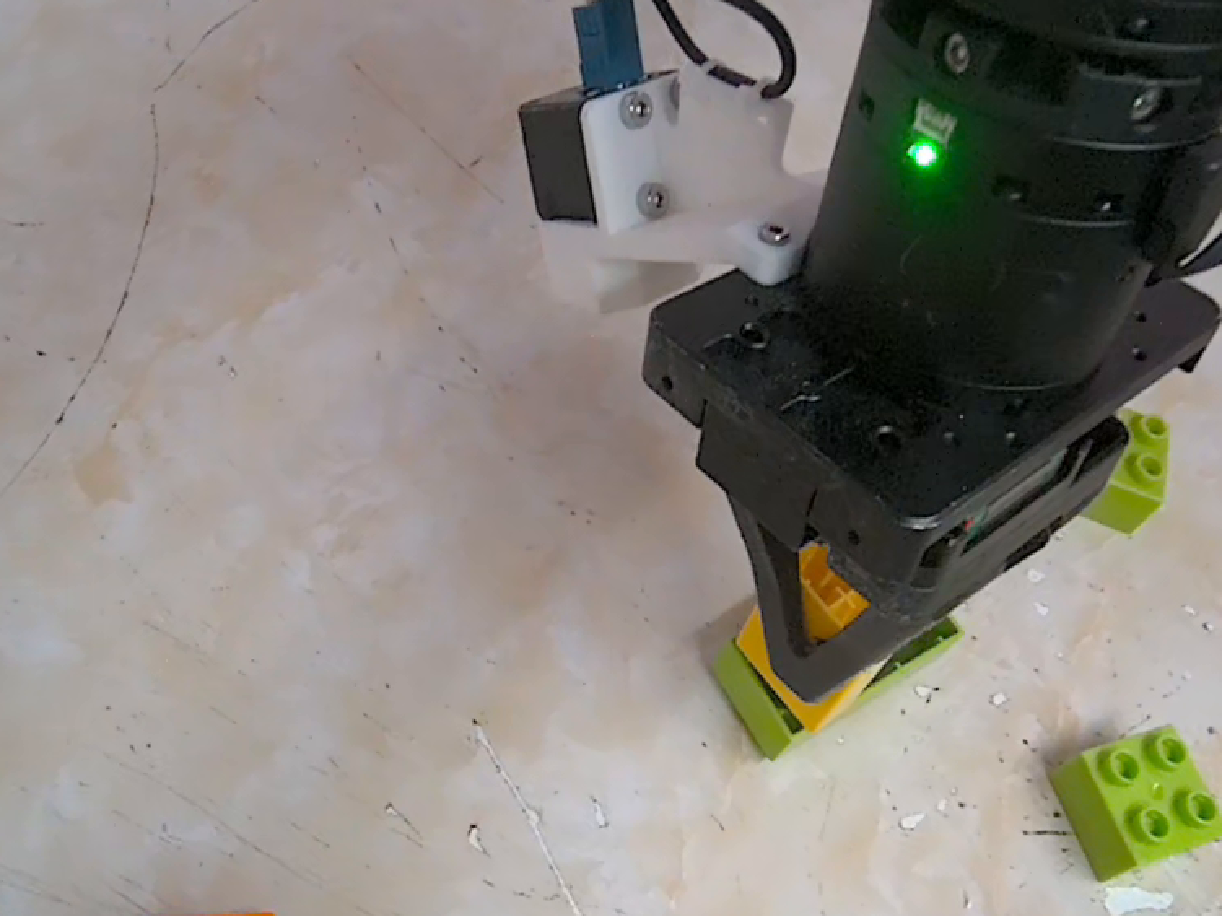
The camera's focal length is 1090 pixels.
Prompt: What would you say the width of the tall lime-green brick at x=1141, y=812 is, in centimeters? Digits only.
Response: 3.8

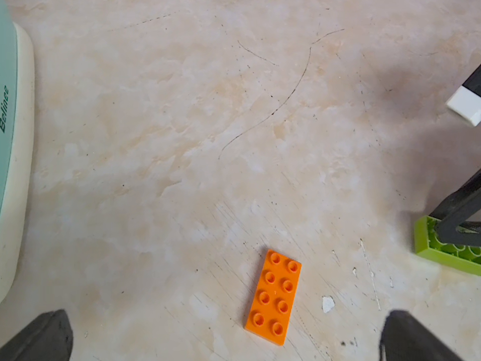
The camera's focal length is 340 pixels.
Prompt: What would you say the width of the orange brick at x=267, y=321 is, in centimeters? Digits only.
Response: 3.3

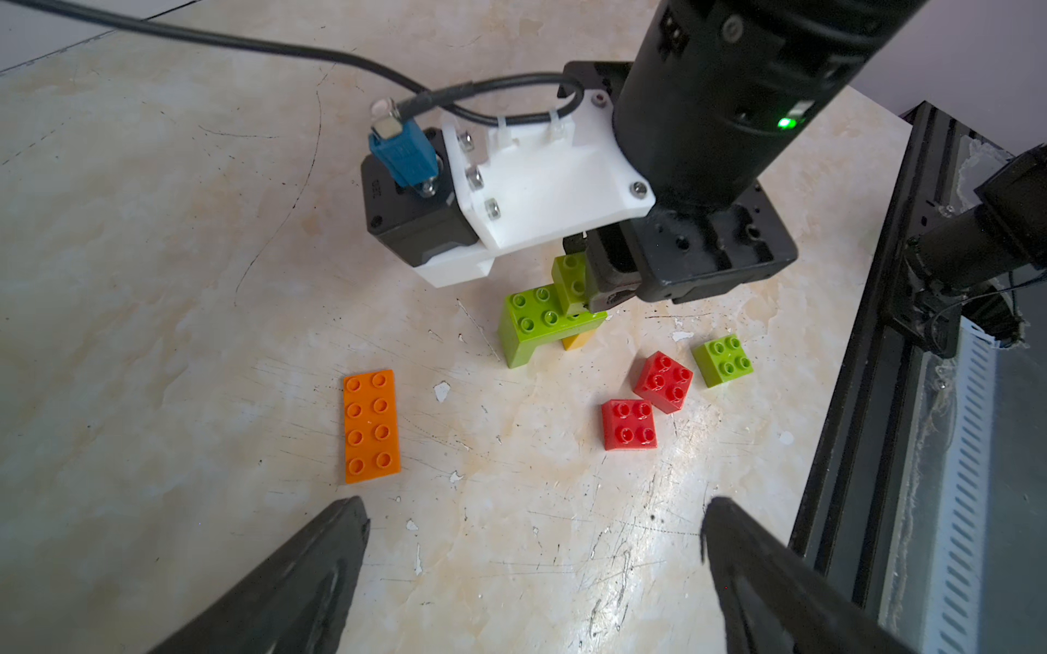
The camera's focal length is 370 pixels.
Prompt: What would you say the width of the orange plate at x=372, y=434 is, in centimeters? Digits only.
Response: 3.2

